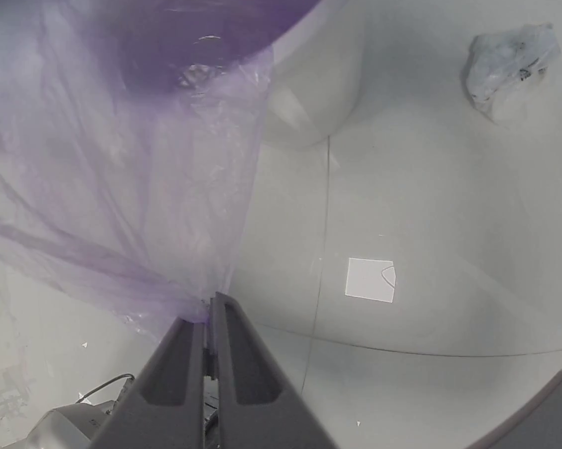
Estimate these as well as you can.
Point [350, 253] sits 321 millimetres from the camera.
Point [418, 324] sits 290 millimetres from the camera.
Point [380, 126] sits 308 millimetres from the camera.
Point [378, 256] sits 307 millimetres from the camera.
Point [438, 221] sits 284 millimetres from the camera.
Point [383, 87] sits 300 millimetres from the camera.
